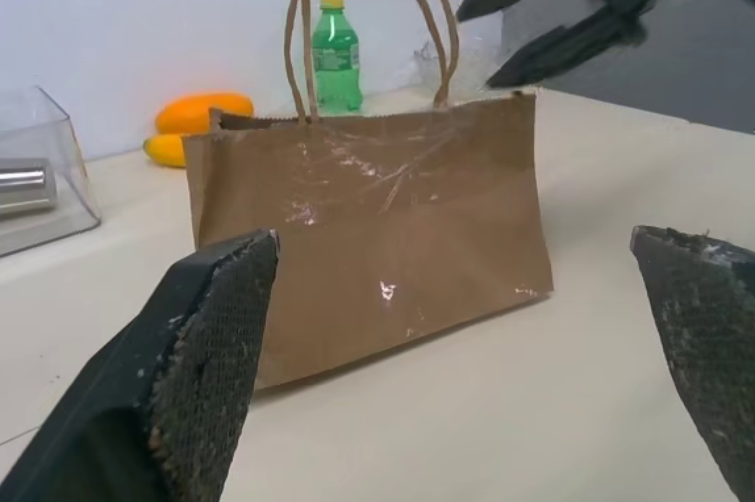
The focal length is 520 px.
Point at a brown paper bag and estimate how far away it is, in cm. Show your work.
Position in the image: (404, 216)
Edges: (191, 201), (493, 98)
Size in pixels = √((493 - 191)² + (201 - 98)²) = 319 px
Actual size ≈ 18.2 cm
Distance from the camera = focal length × actual size / size in pixels = 520 × 18.2 / 319 = 29.7 cm
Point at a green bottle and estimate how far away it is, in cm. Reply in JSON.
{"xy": [333, 38], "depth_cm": 64.6}
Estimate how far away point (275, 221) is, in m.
0.27
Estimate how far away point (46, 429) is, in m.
0.06
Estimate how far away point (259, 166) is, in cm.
26.7
